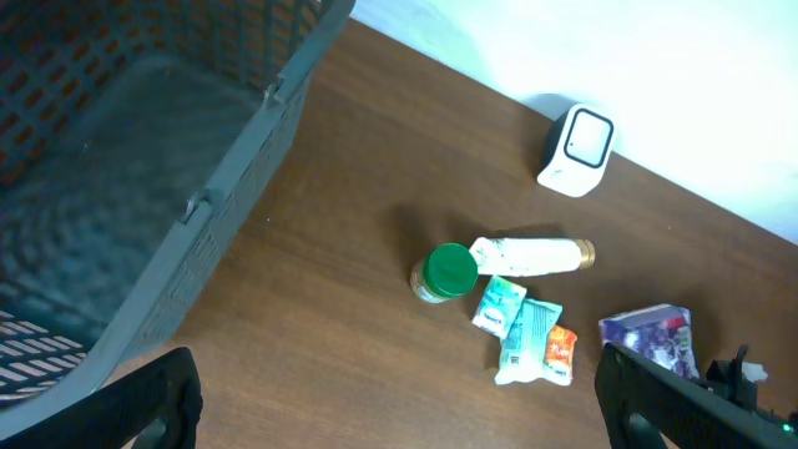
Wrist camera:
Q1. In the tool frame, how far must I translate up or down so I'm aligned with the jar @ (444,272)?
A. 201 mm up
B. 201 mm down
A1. B

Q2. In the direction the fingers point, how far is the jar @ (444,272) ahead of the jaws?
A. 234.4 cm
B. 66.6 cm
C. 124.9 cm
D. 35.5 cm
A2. D

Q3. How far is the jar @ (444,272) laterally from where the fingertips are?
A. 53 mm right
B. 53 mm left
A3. A

